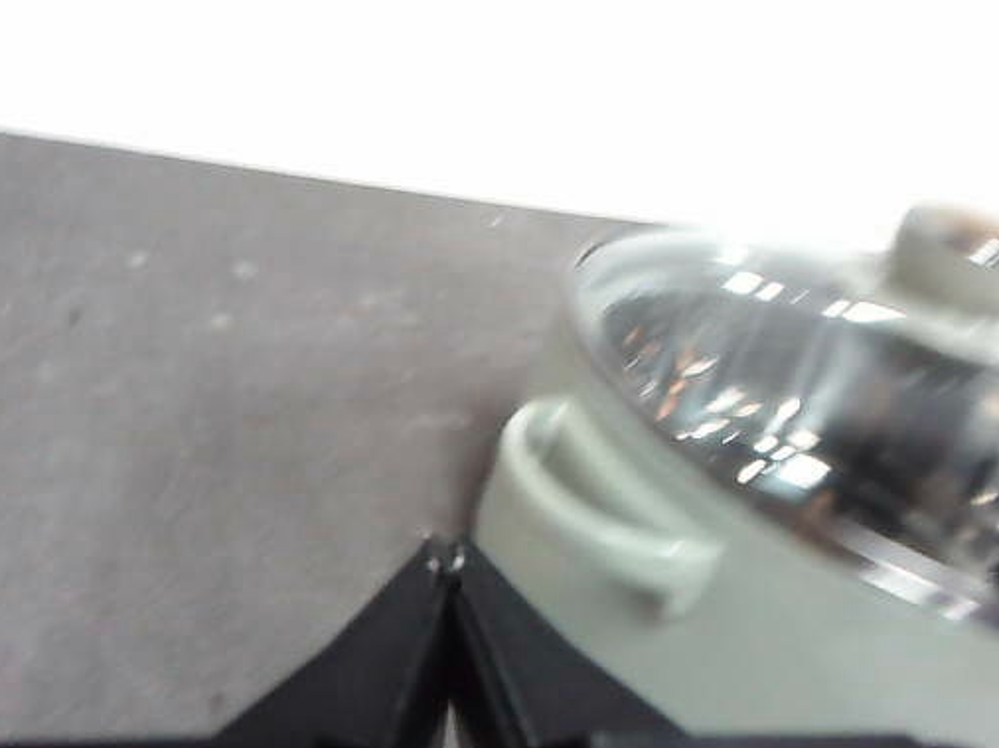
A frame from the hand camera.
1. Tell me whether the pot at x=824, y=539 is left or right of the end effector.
right
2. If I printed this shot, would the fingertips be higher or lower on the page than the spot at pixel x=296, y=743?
higher
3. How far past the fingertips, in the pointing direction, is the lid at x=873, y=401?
25.3 cm
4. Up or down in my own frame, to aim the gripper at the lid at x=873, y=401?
down
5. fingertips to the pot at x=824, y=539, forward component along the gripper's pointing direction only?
7.4 cm
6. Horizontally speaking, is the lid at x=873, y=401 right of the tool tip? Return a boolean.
true
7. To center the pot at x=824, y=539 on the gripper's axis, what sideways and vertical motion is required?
9.0 cm right, 3.9 cm down
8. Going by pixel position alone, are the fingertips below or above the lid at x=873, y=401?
below
